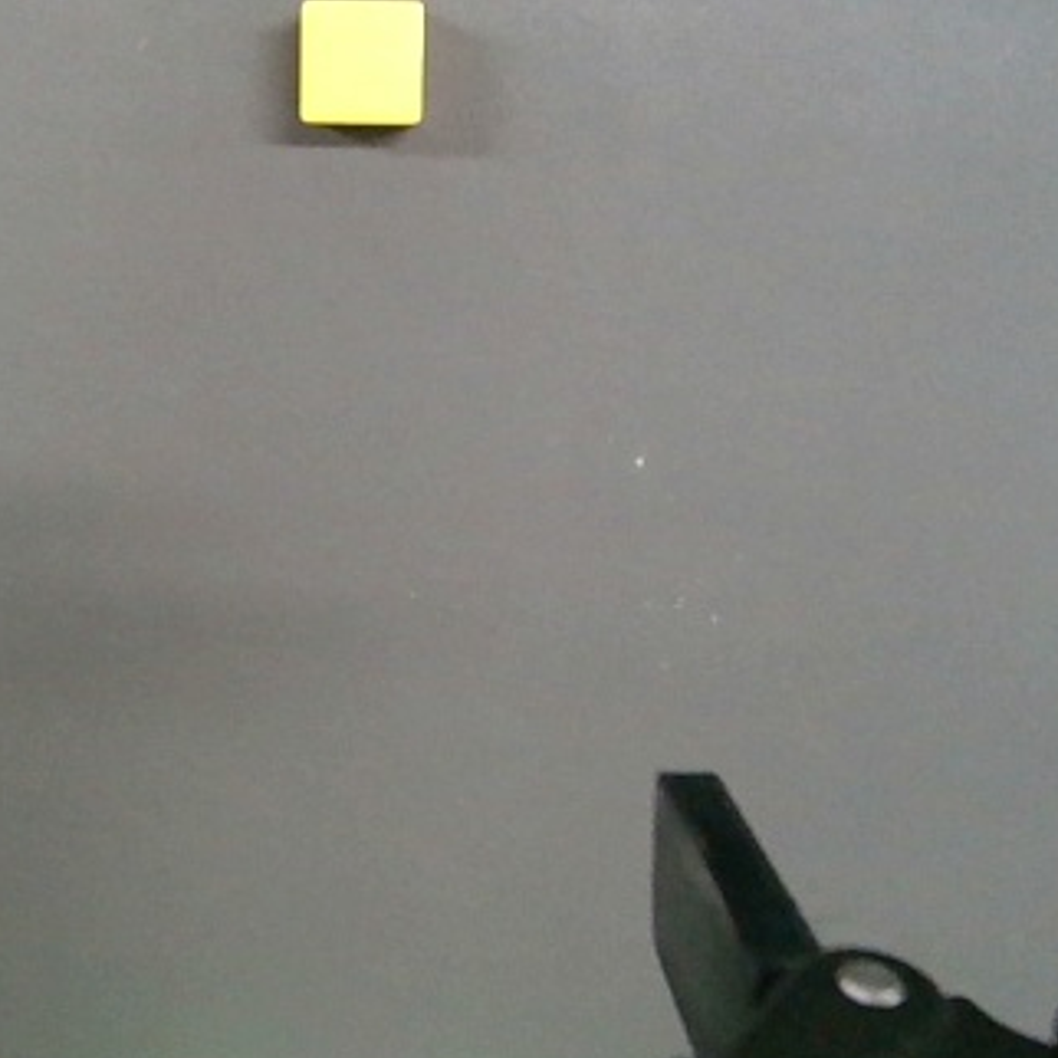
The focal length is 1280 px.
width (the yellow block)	5 cm.
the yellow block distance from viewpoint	52 cm.
